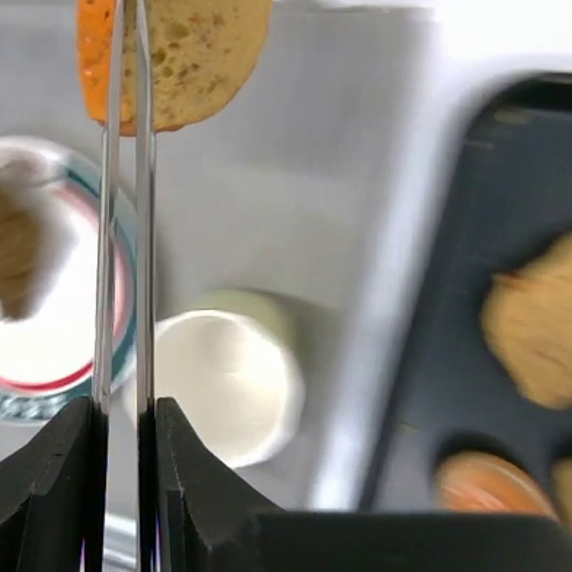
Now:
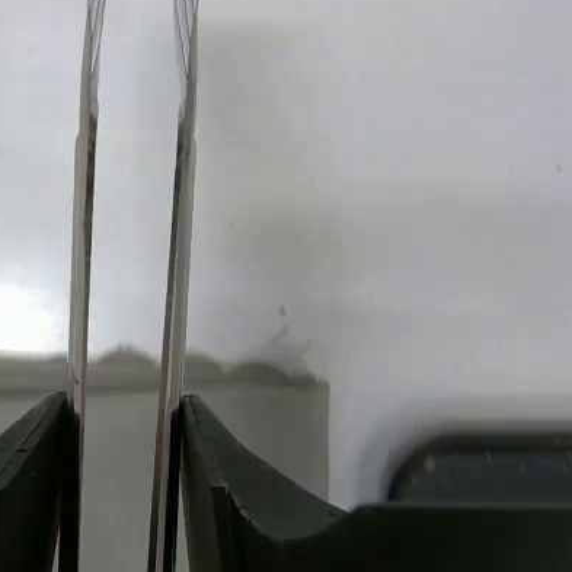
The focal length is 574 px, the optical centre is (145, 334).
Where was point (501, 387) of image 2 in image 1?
out of view
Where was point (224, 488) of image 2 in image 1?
on the gripper
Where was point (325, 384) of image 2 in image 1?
[424, 30]
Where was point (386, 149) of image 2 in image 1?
out of view
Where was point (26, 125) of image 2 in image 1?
out of view
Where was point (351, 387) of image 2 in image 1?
[449, 35]
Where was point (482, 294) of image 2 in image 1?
out of view
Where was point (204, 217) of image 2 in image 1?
out of view
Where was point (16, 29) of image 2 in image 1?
out of view
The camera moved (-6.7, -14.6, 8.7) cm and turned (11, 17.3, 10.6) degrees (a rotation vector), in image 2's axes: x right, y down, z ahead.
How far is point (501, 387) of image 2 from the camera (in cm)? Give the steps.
Match in image 1: out of view, so can't triangulate
Depth ≈ 29.0 cm
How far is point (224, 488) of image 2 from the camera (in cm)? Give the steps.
Match in image 1: it moves with the camera, so can't triangulate
Depth ≈ 8.5 cm
